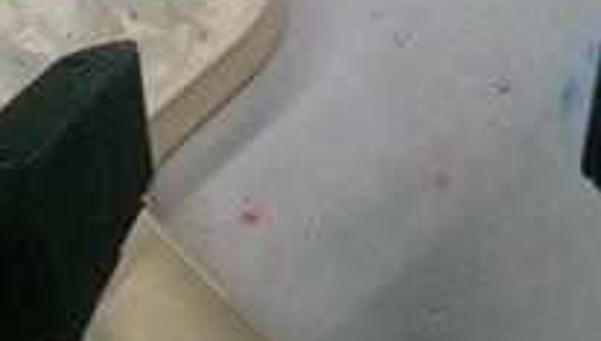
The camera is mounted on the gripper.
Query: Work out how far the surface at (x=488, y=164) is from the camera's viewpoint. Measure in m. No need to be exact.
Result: 0.15
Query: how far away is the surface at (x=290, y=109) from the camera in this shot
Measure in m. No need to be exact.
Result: 0.17
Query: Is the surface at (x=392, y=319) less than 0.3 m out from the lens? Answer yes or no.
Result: Yes
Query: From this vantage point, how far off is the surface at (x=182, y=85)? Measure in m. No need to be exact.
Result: 0.15
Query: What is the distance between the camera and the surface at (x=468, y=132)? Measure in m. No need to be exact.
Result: 0.15
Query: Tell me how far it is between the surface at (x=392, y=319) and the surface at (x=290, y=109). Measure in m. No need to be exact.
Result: 0.06
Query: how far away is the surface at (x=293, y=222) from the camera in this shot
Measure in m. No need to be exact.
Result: 0.15
